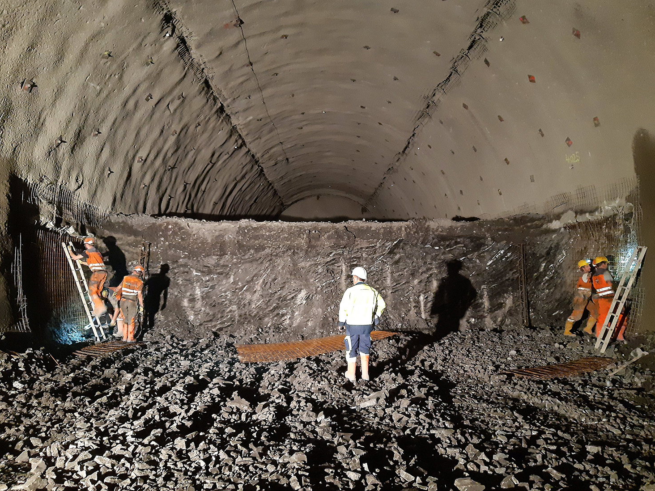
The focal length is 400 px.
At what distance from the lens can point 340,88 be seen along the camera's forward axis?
7.31 metres

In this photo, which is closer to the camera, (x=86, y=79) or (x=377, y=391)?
(x=377, y=391)

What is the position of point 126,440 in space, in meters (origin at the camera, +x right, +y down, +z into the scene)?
(-1.49, 1.45, 2.98)

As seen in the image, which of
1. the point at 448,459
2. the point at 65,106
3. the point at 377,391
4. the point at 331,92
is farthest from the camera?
the point at 331,92

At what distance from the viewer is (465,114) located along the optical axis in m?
6.48

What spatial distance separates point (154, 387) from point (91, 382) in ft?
2.18

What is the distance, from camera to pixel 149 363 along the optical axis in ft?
16.0

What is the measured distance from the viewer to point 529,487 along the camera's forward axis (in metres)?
2.52

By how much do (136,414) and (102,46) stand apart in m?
4.22

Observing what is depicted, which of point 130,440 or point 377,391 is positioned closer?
point 130,440

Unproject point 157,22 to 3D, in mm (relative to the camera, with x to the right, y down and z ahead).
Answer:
(-2131, -2790, 5000)

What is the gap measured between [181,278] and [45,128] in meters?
2.65

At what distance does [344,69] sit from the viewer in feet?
21.9

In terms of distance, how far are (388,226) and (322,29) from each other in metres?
3.03

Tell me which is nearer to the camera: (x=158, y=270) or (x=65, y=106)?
(x=65, y=106)

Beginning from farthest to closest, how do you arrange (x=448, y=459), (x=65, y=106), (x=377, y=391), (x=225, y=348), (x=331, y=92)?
1. (x=331, y=92)
2. (x=225, y=348)
3. (x=65, y=106)
4. (x=377, y=391)
5. (x=448, y=459)

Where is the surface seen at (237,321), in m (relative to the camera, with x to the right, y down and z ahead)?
(-1.43, 1.21, 6.37)

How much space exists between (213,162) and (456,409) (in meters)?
6.76

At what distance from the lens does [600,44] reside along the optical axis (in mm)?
4245

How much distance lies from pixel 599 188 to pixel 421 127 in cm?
325

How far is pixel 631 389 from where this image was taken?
13.4ft

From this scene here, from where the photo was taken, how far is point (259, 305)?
6.37m

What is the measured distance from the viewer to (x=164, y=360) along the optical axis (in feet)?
16.6
